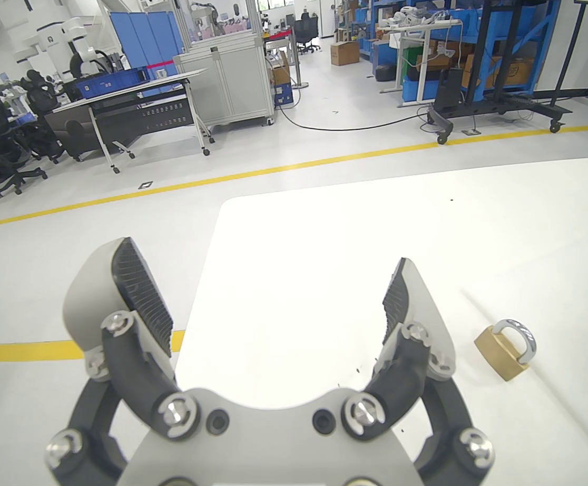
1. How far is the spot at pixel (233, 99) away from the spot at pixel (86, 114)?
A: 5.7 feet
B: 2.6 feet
A
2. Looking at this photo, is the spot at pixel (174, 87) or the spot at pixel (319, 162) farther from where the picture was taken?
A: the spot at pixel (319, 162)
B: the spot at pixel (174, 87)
B
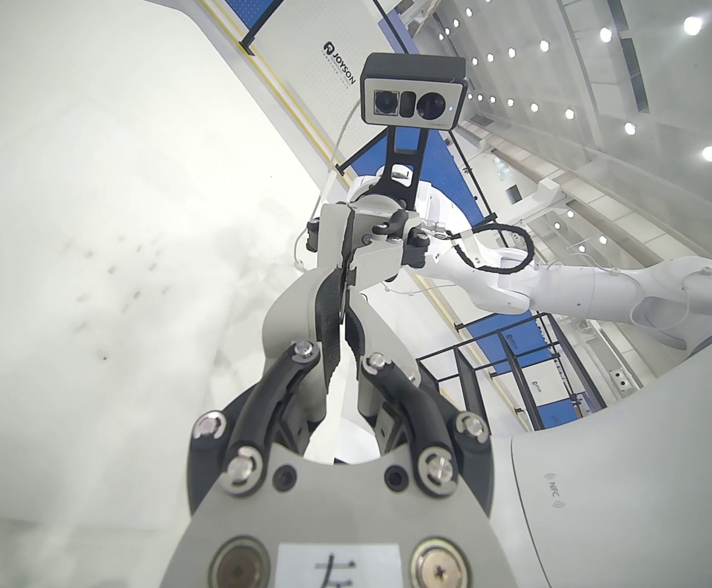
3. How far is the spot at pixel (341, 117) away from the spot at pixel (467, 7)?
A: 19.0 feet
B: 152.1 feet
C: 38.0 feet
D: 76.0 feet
A
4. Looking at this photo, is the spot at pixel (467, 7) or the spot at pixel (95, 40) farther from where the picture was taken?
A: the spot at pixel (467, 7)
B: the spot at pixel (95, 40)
A
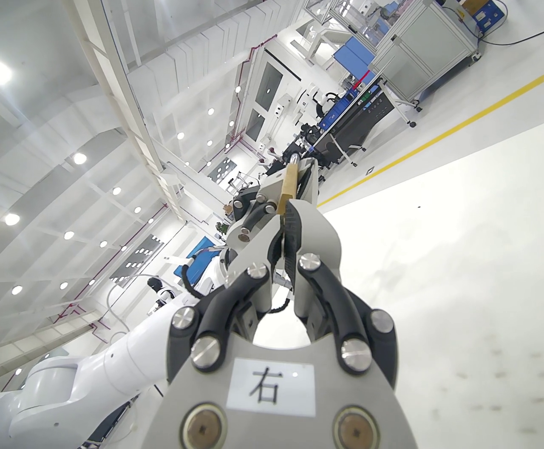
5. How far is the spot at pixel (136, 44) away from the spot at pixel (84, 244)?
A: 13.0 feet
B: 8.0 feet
A
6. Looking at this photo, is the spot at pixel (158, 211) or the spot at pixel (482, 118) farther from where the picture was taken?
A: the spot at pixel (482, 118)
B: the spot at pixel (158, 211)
B
